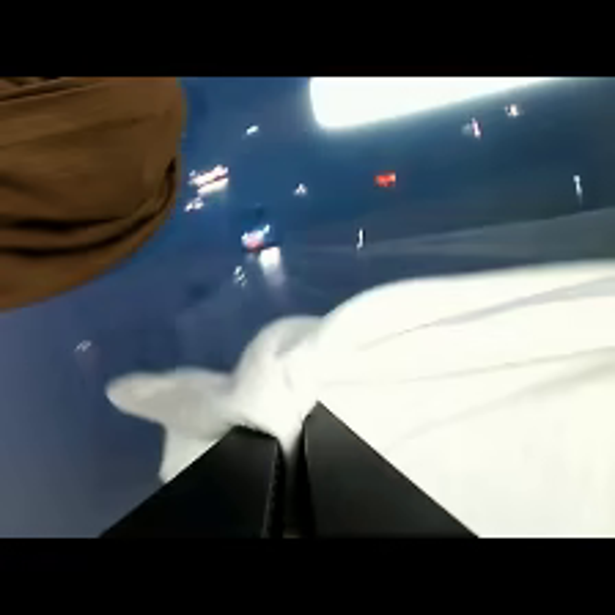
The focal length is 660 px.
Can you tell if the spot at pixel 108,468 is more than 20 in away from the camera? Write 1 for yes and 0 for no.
0
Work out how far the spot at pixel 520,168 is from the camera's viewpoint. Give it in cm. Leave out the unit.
38.2
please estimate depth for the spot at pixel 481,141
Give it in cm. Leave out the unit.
37.9
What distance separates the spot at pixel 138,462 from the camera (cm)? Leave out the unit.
39.4
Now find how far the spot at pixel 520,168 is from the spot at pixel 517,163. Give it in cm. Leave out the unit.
0.4
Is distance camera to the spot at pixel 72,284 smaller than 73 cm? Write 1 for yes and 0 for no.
1
